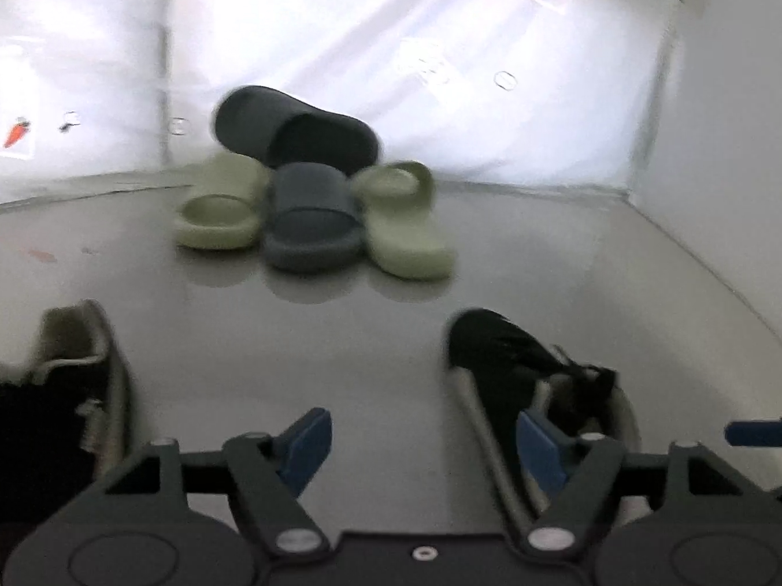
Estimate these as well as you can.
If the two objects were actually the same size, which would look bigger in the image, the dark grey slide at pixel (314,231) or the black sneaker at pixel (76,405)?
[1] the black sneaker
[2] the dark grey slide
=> [1]
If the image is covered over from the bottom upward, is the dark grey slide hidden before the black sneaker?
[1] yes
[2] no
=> [2]
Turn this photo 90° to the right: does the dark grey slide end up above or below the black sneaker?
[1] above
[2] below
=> [2]
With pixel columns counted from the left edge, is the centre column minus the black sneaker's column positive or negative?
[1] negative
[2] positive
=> [2]
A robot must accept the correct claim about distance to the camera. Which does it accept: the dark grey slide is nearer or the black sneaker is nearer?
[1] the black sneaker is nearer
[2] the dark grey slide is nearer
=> [1]
